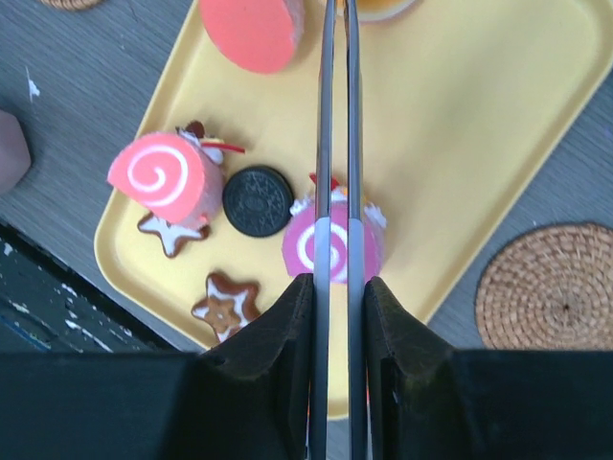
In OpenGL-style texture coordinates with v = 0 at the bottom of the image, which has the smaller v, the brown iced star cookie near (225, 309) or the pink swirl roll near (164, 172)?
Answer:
The brown iced star cookie
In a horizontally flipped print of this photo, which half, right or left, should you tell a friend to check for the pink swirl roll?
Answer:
Right
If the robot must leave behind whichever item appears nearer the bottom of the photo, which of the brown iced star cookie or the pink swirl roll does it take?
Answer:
The pink swirl roll
